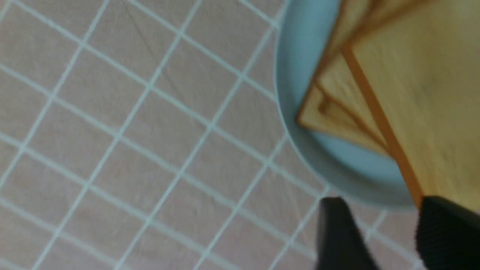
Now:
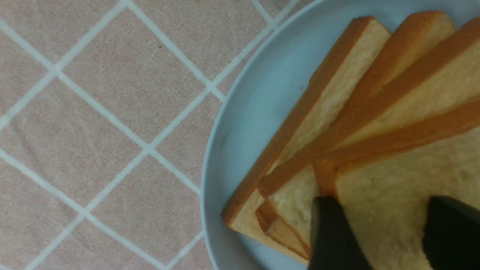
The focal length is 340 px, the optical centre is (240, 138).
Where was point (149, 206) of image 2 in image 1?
[250, 116]
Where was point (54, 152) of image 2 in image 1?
[189, 87]
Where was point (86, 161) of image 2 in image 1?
[207, 91]
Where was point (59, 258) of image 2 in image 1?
[201, 157]
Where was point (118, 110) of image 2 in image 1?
[221, 54]
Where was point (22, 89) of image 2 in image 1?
[166, 50]
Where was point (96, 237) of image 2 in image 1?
[220, 141]
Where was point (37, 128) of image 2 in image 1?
[177, 73]
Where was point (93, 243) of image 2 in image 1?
[219, 145]
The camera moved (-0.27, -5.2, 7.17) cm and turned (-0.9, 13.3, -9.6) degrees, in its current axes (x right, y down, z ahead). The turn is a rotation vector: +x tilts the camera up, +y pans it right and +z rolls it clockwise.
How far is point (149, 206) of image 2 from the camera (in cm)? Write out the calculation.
In image 1: (250, 116)
Lens distortion: small
Corrected for the turn = (250, 116) rotated by (0.9, -13.3, 9.6) degrees = (175, 105)
Disparity in y = 105 - 206 = -101 px
Pixels from centre = 105 - 138 = -33 px
Depth = (focal length * move down - pixels from centre * move ahead) / disparity = (340 * (-5.2) - (-33) * 7.17) / (-101) = (-1768 - (-236.61)) / (-101) = -1531.39 / (-101) = 15.2 cm
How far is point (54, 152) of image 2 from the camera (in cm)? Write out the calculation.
In image 1: (189, 87)
Lens distortion: small
Corrected for the turn = (189, 87) rotated by (0.9, -13.3, 9.6) degrees = (115, 63)
Disparity in y = 63 - 152 = -89 px
Pixels from centre = 63 - 138 = -75 px
Depth = (focal length * move down - pixels from centre * move ahead) / disparity = (340 * (-5.2) - (-75) * 7.17) / (-89) = (-1768 - (-537.75)) / (-89) = -1230.25 / (-89) = 13.8 cm
